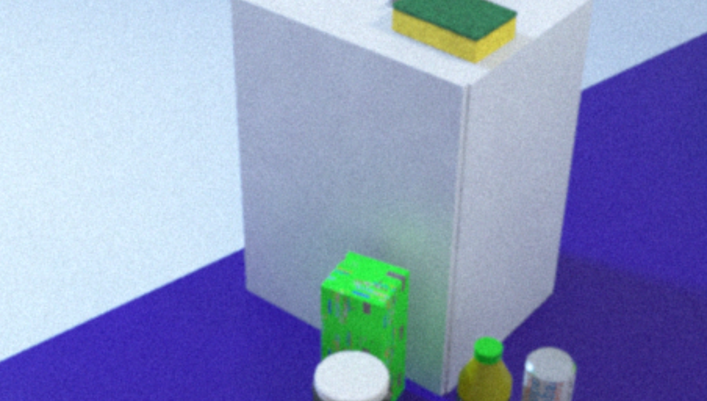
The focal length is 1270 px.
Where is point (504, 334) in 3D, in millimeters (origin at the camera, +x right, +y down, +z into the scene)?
(189, 167, 1589)

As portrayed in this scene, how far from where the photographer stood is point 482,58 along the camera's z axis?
129.5 cm

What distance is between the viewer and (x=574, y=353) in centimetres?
157.5

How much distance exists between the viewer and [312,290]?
1.57 metres

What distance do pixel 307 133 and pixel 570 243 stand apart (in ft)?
1.60

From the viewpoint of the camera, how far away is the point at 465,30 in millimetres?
1282

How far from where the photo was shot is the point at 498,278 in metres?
1.50

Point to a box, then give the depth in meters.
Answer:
(366, 314), 1.380 meters

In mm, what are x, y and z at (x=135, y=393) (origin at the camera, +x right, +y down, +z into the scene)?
(-262, 232, 1508)

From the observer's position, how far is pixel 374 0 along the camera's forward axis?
1400 millimetres

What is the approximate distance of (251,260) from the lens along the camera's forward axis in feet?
5.34

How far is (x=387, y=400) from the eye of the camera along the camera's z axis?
136.2 cm
